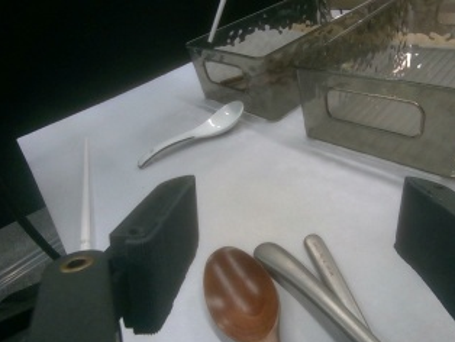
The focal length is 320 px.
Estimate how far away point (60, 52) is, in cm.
100.0
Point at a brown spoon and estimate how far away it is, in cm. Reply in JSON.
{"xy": [241, 293], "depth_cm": 18.3}
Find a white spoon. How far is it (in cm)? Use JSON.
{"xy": [220, 122], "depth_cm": 36.4}
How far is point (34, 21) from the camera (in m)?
0.934
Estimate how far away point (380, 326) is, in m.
0.174
